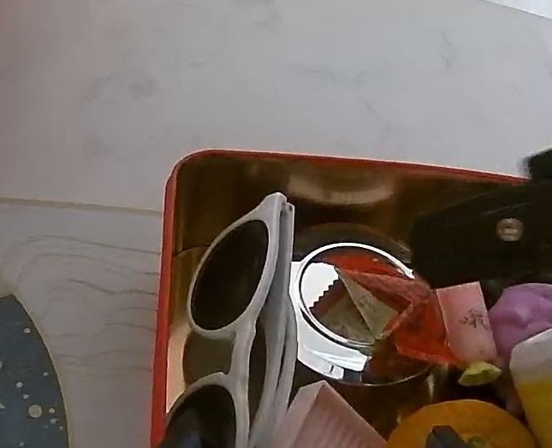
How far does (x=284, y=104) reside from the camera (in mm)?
373

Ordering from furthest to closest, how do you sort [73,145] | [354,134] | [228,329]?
[354,134] → [73,145] → [228,329]

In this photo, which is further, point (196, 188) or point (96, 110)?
point (96, 110)

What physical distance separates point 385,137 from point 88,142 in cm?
16.6

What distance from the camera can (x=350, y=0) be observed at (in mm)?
482

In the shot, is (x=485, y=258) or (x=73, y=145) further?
(x=73, y=145)

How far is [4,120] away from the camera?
33.2 cm

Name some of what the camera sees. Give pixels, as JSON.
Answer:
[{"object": "red tin", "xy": [169, 266]}]

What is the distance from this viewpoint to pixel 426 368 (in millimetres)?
219

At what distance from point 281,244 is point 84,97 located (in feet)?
0.65

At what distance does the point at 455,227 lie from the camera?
11.7cm

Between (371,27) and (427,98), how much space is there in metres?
0.09

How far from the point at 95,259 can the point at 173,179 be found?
7.6cm

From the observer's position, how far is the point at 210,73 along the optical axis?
15.14 inches

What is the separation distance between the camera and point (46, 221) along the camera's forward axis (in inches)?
11.26

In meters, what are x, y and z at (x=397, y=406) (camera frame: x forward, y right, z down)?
(0.222, 0.044, 0.066)

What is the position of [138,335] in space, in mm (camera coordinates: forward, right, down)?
(251, -56, 44)

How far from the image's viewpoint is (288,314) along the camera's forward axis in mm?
203
